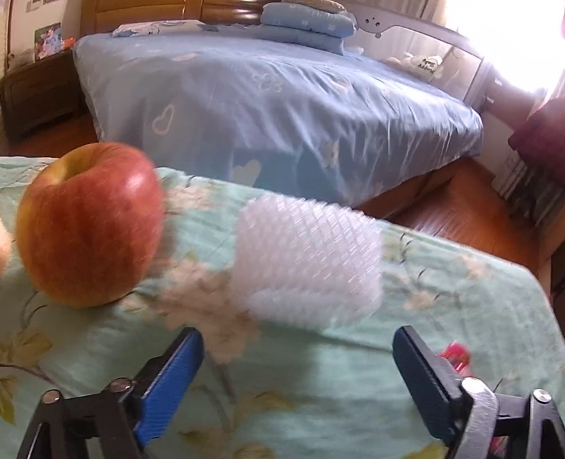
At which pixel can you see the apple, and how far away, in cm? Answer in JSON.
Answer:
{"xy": [90, 226], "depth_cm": 9.3}

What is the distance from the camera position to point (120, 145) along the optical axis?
12.4 cm

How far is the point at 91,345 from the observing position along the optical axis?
0.112m

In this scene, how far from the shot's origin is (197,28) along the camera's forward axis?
1372 mm

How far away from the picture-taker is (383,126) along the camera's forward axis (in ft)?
1.529

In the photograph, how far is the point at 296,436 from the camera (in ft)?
0.341

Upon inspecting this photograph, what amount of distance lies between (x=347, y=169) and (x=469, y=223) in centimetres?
124.4

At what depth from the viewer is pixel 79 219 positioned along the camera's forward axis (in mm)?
89

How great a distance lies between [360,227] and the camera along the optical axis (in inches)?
5.57

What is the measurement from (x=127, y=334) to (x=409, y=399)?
0.160 metres

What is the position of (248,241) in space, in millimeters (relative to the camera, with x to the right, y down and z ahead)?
(-16, 5, 131)

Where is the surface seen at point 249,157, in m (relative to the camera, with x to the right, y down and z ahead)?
(-0.036, -0.079, 0.297)

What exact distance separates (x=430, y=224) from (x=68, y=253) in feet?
4.288

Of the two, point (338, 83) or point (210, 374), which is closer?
point (210, 374)

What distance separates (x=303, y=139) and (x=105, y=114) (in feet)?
1.059

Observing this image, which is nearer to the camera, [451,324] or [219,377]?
[219,377]

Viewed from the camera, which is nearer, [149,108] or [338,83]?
[149,108]

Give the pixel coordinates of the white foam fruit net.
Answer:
(309, 261)

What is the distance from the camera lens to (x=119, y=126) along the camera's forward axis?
0.307m
